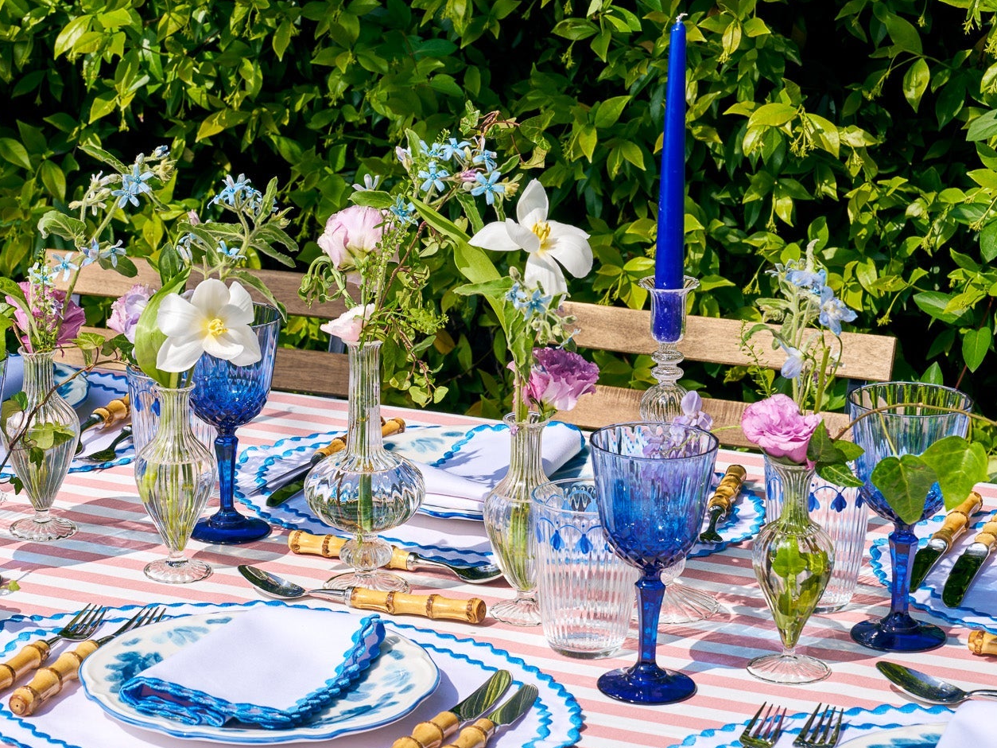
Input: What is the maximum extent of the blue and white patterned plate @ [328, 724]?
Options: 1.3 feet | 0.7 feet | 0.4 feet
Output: 0.7 feet
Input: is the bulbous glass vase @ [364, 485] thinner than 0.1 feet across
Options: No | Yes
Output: No
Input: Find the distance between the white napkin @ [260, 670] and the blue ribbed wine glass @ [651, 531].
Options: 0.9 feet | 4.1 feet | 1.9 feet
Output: 0.9 feet
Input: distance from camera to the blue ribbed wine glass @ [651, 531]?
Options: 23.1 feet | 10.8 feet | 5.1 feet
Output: 5.1 feet
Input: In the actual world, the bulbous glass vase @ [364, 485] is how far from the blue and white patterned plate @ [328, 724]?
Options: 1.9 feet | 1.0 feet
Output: 1.0 feet
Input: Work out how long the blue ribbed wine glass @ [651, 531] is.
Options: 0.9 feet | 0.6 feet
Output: 0.6 feet
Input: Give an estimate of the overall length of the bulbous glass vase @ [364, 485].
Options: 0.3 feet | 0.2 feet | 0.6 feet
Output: 0.6 feet
